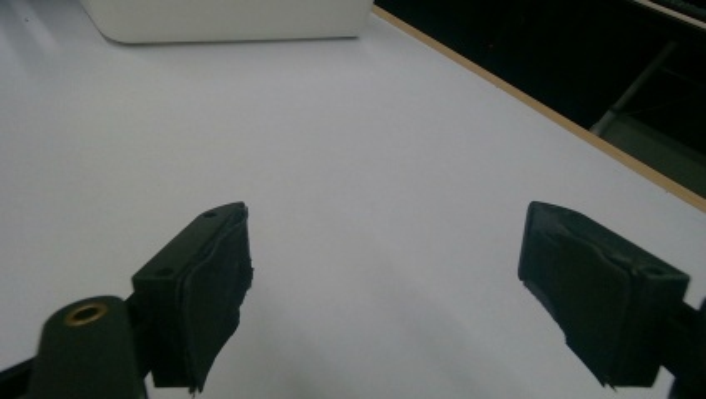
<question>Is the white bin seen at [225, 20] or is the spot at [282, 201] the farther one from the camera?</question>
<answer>The white bin seen at [225, 20]</answer>
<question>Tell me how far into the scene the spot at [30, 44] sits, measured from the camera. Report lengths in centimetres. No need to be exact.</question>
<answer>25 centimetres</answer>
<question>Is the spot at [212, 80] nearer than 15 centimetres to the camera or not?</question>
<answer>Nope</answer>
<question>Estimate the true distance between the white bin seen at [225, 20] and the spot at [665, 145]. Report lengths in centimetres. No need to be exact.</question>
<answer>171 centimetres</answer>
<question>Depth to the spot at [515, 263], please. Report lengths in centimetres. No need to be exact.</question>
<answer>21 centimetres</answer>
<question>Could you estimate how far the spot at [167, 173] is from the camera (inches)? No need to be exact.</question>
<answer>8 inches</answer>
